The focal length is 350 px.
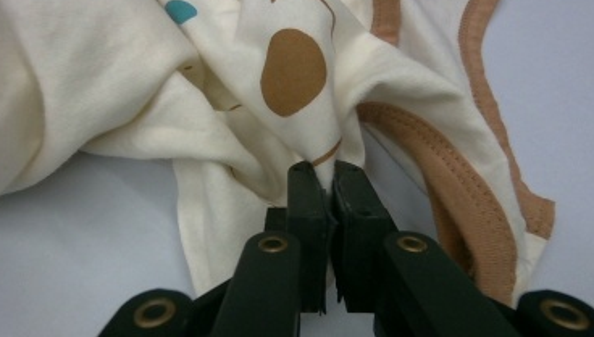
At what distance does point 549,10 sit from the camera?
19.2 centimetres

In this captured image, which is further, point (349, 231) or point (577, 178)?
point (577, 178)

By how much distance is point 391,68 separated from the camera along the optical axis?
0.107 metres

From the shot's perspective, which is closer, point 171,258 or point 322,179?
point 322,179

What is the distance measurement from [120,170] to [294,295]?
4.79 inches

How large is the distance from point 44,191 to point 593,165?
24.5 centimetres

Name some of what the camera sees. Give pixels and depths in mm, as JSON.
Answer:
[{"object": "cream cloth", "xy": [73, 73], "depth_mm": 98}]

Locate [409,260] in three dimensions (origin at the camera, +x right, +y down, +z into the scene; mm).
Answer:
(21, 17, 65)

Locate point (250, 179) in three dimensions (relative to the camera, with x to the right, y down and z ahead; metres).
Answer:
(-0.015, 0.004, 0.114)

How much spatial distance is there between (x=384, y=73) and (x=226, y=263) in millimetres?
74

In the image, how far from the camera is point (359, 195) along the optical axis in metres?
0.083

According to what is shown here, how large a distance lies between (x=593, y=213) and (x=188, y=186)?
169 mm

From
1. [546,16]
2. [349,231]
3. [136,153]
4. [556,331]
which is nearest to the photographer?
[556,331]

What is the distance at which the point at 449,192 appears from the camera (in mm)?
110

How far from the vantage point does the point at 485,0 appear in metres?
0.183

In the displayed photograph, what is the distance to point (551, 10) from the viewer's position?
0.630 feet

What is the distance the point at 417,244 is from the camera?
7.0 cm

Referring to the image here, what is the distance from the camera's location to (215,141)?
11.0cm
